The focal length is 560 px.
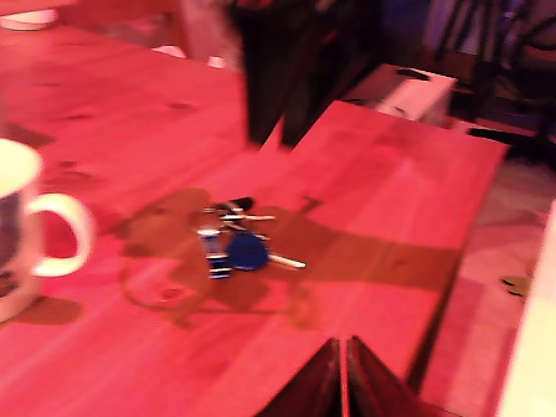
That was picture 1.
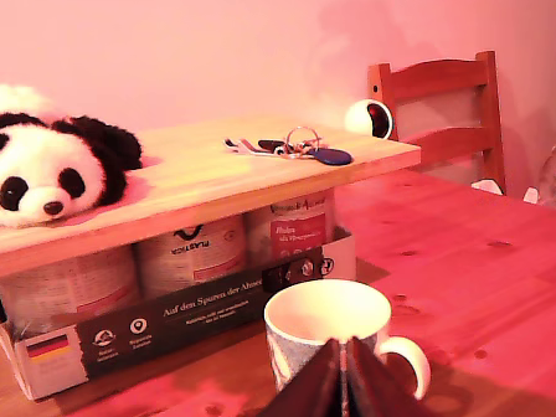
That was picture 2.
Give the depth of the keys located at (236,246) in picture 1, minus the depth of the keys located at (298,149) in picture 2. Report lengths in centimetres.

-12.7

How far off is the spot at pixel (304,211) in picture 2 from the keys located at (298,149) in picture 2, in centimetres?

6.2

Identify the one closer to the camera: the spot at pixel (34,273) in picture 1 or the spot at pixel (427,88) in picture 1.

spot at pixel (34,273) in picture 1

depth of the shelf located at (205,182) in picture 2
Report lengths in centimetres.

46.4

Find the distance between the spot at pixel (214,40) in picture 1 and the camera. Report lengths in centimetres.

153.3

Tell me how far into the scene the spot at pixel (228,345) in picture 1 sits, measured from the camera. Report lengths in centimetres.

33.2

